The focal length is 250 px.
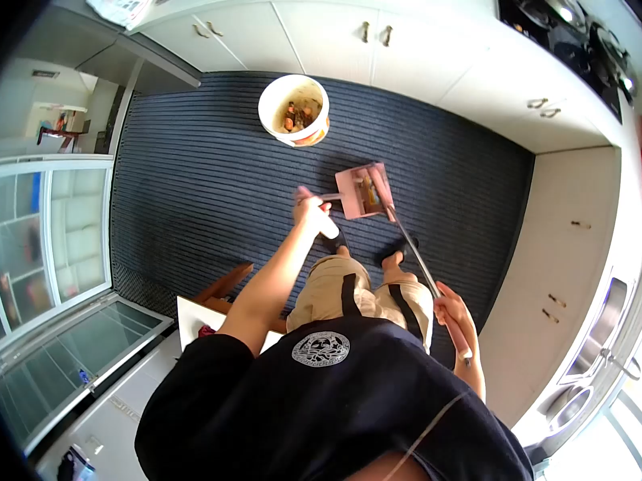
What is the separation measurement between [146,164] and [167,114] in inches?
15.16

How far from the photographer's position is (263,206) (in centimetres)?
136.9

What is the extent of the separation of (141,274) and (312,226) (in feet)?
5.898

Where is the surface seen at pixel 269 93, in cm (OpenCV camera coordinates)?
(-23.6, -64.6, 93.3)

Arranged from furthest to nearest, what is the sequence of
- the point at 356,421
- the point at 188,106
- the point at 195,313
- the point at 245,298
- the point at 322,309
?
the point at 188,106 > the point at 195,313 > the point at 322,309 > the point at 245,298 > the point at 356,421

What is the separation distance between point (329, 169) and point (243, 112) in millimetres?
634

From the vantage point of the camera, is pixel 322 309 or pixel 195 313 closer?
pixel 322 309

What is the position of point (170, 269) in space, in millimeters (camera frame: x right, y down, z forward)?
(-1084, 200, 1522)

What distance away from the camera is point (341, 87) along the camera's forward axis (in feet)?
3.831

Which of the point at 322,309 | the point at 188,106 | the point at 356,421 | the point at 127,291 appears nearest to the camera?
the point at 356,421

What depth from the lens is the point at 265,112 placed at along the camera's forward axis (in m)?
0.969

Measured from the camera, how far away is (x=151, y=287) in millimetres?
1576

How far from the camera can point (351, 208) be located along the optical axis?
1.199 m

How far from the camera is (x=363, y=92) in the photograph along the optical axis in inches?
46.01

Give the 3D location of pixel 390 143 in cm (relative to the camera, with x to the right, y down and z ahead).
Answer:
(36.3, -51.9, 120.8)

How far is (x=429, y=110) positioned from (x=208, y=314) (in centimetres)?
143.7

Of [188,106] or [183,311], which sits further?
[188,106]

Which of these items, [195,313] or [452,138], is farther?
[452,138]

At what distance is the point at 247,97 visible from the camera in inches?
49.19

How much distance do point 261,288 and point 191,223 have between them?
1279 millimetres

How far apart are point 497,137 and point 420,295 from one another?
1.096 meters

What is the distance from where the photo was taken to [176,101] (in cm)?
126.7

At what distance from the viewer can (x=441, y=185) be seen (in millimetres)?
1194
